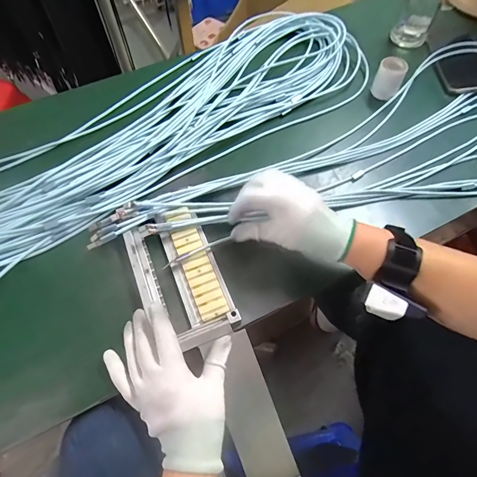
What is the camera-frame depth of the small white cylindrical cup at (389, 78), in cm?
55.7
